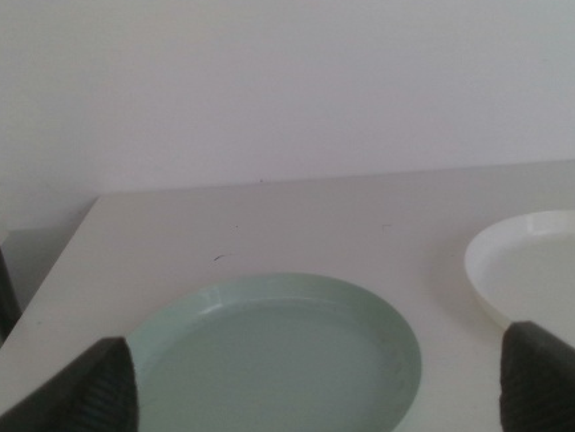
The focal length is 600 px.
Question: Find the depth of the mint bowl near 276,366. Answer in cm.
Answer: It's roughly 38 centimetres from the lens.

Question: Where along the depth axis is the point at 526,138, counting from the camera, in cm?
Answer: The depth is 63 centimetres.

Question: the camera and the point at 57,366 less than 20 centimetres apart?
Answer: no

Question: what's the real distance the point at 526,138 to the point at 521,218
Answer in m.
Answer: 0.17 metres or so.

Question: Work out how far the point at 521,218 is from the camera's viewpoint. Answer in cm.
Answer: Depth: 50 centimetres.

